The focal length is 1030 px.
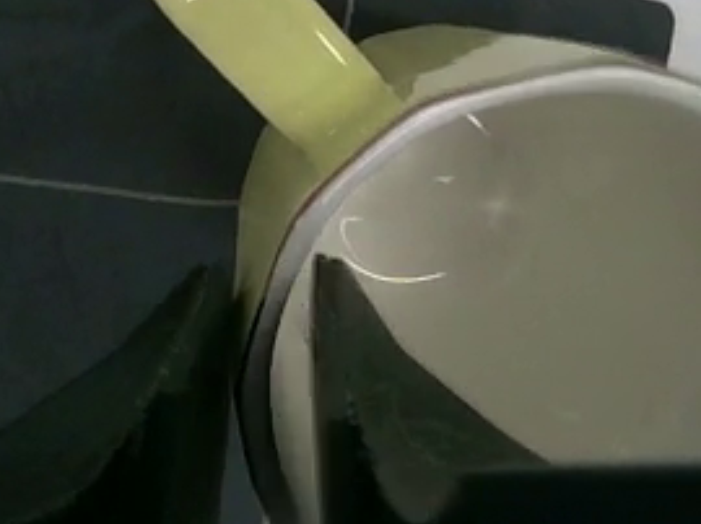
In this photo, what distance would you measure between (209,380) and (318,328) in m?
0.014

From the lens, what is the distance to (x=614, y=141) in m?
0.170

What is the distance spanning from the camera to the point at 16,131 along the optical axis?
0.704 ft

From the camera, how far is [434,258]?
211 mm

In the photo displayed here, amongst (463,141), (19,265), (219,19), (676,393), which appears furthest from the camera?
(19,265)

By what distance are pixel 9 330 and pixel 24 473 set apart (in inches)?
6.45

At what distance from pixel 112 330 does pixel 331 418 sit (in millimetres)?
153

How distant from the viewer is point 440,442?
0.084 m

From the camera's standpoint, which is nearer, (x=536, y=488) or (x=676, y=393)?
(x=536, y=488)

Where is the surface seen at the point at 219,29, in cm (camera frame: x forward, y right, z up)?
(12.6, -1.7, 2.9)

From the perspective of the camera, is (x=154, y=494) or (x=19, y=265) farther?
(x=19, y=265)

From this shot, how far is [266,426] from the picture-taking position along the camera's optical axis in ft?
0.432

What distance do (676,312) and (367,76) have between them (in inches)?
2.75

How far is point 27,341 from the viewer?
23.1cm

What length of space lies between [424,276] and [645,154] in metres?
0.059

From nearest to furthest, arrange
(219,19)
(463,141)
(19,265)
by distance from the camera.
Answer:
(219,19) < (463,141) < (19,265)

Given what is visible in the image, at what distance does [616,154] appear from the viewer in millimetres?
172

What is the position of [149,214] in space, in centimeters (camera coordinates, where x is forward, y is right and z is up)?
(22.7, -4.5, 1.1)

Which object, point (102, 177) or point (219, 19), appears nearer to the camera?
point (219, 19)

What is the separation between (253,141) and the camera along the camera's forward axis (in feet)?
0.735

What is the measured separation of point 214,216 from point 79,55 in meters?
0.046

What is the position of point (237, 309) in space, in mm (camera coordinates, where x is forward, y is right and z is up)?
(138, -15, -6)

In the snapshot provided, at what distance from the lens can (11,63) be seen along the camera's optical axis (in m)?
0.208
